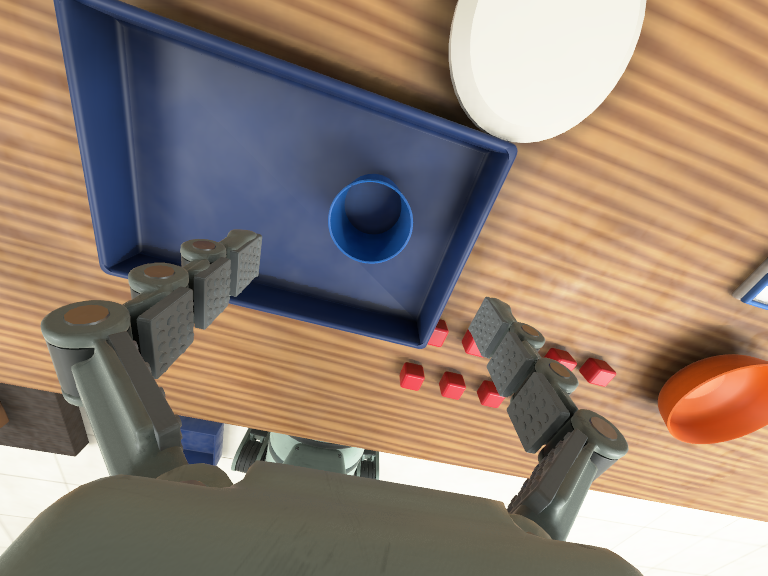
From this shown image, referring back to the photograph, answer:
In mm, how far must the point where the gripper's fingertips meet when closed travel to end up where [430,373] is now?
299

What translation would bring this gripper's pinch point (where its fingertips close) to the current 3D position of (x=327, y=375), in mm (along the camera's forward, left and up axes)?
(264, 76, -127)

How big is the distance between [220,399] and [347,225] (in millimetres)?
348

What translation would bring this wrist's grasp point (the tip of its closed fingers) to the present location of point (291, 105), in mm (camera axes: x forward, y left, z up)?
(104, 76, 159)

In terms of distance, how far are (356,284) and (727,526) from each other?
150.53 inches

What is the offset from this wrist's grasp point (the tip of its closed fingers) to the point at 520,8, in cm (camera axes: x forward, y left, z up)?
(3.8, -9.4, 18.0)

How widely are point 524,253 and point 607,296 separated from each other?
0.419 ft

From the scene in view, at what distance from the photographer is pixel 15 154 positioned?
27.7 centimetres

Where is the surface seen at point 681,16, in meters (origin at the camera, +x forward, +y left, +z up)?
(0.231, -0.238, 0.218)

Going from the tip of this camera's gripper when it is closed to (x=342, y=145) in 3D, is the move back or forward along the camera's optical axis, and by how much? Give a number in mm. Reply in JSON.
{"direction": "forward", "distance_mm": 119}

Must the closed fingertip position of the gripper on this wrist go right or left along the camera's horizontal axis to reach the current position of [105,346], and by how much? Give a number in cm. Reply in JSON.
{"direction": "left", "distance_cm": 5.7}

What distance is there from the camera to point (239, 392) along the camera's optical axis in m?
0.429

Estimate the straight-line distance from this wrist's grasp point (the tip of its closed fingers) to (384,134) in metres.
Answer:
0.181

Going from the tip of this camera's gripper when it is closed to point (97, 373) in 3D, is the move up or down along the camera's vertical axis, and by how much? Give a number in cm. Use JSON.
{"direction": "down", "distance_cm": 2.0}

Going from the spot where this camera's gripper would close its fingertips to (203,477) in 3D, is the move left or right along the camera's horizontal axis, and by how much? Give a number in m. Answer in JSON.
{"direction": "left", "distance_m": 0.025}

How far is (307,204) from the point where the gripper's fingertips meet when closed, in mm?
182

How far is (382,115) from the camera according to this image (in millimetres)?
257

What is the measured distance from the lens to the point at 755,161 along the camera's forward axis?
282 millimetres

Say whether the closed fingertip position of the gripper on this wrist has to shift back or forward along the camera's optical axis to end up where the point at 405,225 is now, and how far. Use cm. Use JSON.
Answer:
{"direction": "forward", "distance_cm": 10.5}

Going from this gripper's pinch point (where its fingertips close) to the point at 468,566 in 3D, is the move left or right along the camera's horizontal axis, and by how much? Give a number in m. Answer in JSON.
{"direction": "right", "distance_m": 0.016}
